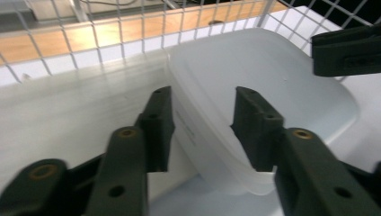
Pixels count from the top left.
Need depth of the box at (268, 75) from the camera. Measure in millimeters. 153
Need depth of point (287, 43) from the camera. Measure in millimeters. 177
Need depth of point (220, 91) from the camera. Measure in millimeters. 134
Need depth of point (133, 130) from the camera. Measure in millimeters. 76
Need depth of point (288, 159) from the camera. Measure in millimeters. 68
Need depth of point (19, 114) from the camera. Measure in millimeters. 164
